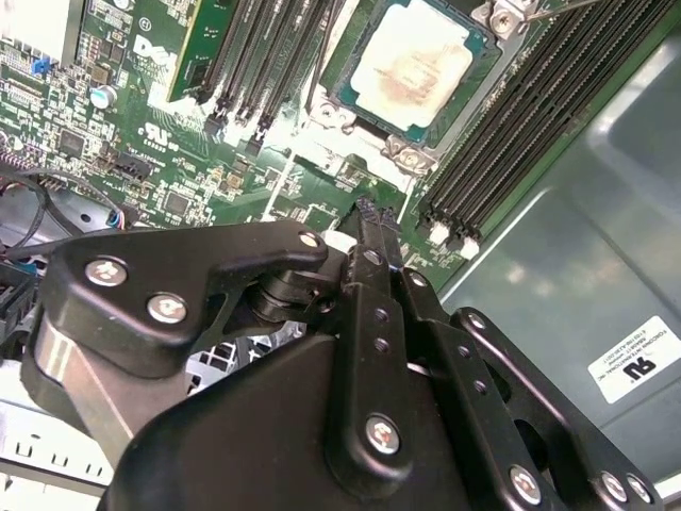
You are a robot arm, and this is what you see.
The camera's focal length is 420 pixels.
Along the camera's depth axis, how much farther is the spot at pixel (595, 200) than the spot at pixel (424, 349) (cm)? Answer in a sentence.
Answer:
My estimate is 8.5 cm.
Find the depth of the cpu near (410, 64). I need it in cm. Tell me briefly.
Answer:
Somewhere near 18.2 cm.
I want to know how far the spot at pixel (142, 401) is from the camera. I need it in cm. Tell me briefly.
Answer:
Close to 6.5 cm.
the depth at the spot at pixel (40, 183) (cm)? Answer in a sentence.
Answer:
The spot at pixel (40, 183) sits about 22.7 cm away.
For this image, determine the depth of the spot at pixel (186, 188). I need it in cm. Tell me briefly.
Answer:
22.8 cm, roughly.
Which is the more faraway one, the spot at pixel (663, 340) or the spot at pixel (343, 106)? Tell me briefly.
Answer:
The spot at pixel (343, 106), I'd say.
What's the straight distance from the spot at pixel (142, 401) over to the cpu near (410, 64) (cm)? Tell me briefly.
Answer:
~16.8 cm
